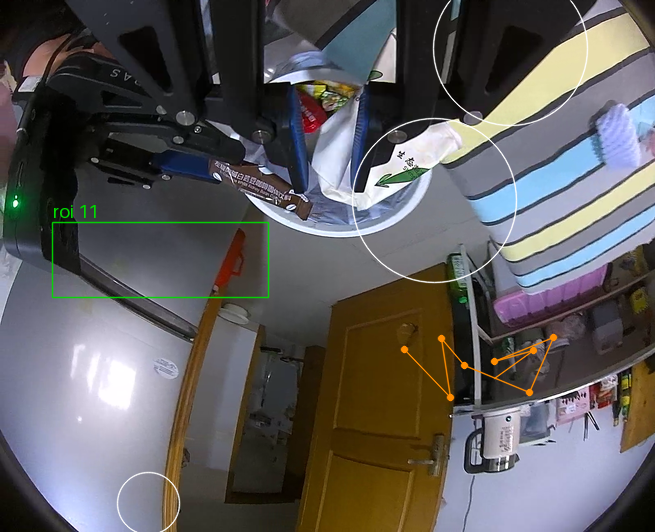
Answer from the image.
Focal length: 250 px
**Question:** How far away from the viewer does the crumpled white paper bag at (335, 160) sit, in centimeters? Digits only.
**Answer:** 11.9

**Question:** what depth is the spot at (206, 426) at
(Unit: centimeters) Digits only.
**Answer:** 162.6

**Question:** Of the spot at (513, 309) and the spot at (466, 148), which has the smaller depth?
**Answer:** spot at (466, 148)

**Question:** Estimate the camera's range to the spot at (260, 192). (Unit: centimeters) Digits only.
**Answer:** 16.7

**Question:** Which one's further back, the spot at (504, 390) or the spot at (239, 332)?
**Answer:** spot at (239, 332)

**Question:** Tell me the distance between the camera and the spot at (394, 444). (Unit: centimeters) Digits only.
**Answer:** 81.8

